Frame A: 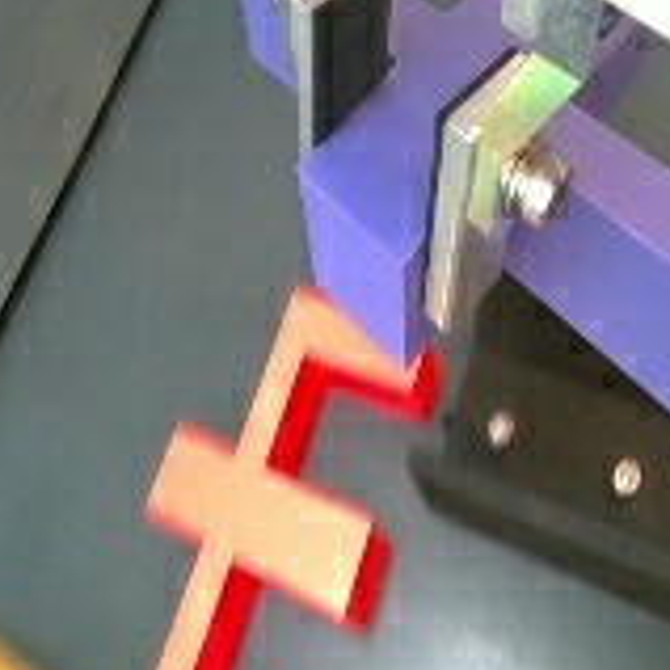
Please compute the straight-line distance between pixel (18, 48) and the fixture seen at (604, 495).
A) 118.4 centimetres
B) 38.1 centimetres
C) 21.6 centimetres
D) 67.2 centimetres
B
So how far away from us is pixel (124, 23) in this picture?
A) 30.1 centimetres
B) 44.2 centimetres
B
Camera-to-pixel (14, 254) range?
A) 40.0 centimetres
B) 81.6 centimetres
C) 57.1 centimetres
A
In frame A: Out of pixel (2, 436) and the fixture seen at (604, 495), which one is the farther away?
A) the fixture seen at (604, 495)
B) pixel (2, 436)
B
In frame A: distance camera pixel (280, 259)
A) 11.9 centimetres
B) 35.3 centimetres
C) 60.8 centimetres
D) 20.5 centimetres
B
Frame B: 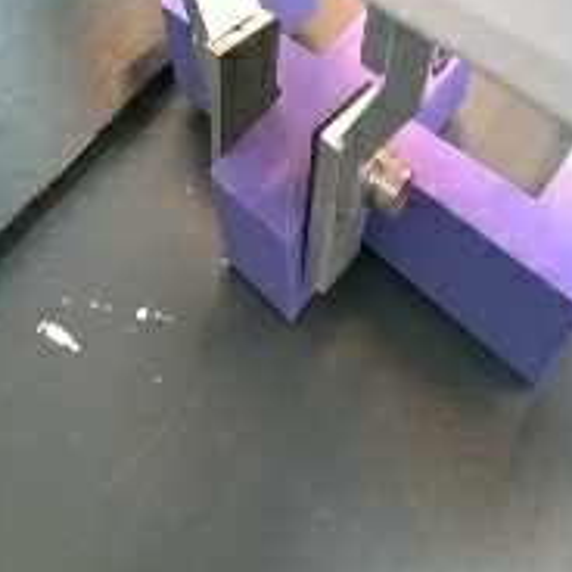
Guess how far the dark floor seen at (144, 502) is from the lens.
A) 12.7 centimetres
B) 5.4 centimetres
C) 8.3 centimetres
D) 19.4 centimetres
A
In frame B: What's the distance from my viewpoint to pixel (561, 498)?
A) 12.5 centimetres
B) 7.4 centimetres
A
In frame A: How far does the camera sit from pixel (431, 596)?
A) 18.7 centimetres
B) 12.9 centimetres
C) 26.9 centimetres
C
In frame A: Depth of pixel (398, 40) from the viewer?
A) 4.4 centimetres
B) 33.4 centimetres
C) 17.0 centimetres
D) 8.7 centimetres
C
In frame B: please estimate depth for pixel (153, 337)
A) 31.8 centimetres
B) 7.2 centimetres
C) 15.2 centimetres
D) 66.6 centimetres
C
